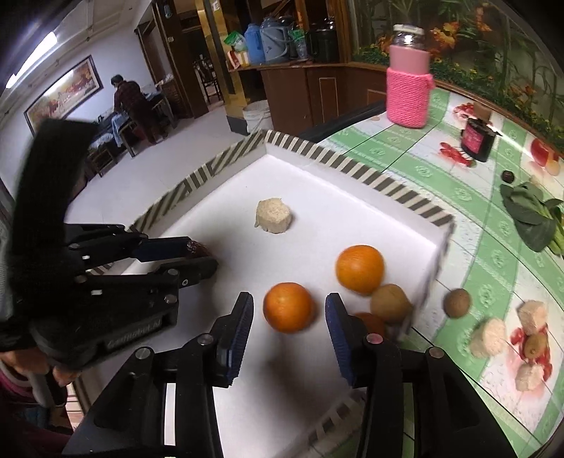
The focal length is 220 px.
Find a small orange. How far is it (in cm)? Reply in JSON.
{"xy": [288, 307], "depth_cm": 12.3}
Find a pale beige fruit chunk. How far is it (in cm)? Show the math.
Pixel: (273, 214)
Endpoints: (255, 214), (291, 217)
Size in the image = √((291 − 255)² + (217 − 214)²) = 36 px
Physical size ≈ 3.0 cm
Depth = focal length × physical size / size in the image = 220 × 3.0 / 36 = 18.3 cm
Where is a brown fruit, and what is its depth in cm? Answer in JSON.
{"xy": [390, 302], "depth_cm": 11.6}
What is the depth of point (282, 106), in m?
1.324
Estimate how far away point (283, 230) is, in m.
0.184
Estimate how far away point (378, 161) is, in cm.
24.0
